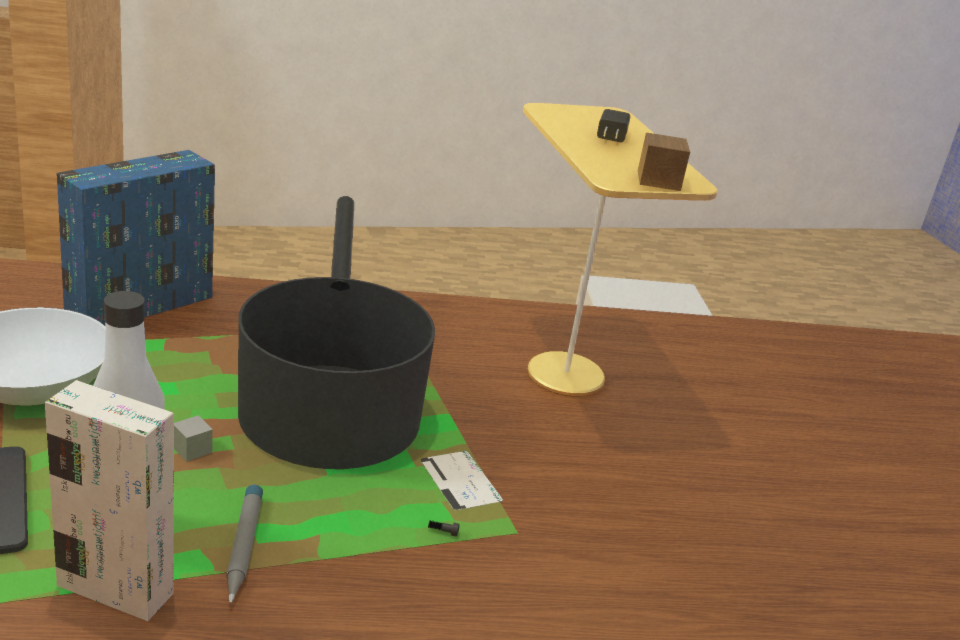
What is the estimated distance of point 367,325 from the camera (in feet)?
3.90

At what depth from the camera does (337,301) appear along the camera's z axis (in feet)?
3.87

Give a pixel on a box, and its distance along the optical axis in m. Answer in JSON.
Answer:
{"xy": [112, 497], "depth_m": 0.798}

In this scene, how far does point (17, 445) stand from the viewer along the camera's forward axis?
3.333 feet

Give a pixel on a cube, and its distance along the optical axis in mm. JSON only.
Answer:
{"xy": [193, 438], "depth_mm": 1023}

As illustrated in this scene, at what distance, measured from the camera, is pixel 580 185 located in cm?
395.9

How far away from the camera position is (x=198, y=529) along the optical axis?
947 mm

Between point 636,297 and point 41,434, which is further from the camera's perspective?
point 636,297

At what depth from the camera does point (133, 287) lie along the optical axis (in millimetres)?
1229

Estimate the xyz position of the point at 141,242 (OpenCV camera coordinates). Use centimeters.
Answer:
(-38.8, -8.9, 121.1)

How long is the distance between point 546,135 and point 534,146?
8.898 ft

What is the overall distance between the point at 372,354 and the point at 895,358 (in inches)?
28.77

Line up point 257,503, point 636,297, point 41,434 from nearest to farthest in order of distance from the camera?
point 257,503
point 41,434
point 636,297

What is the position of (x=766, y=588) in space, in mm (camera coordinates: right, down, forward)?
(267, 250, 985)

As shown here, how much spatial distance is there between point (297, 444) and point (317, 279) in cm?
20.6

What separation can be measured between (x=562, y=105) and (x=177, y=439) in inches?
22.75

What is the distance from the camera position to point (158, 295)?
1261mm

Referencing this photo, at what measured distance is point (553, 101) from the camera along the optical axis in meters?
3.76

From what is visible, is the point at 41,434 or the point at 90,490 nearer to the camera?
the point at 90,490
